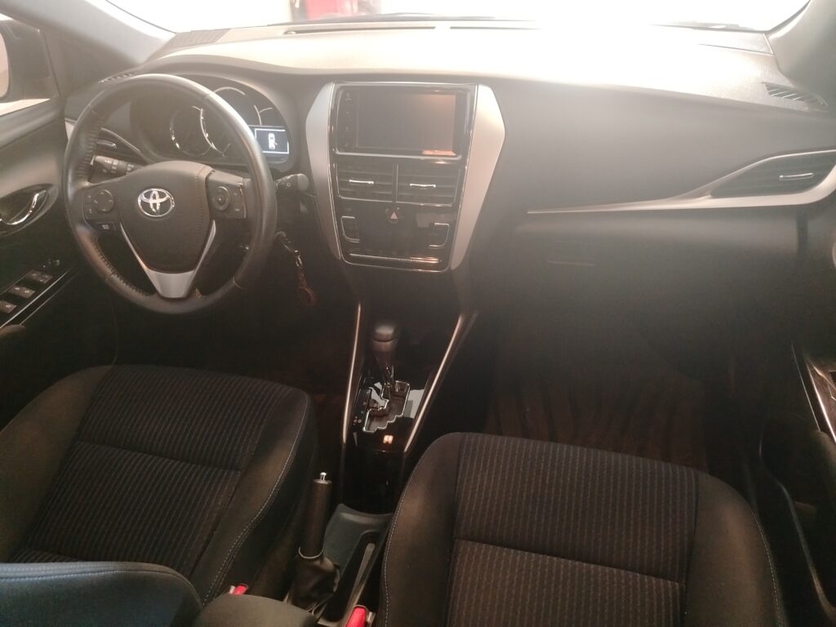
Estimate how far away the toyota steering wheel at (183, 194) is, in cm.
94.6
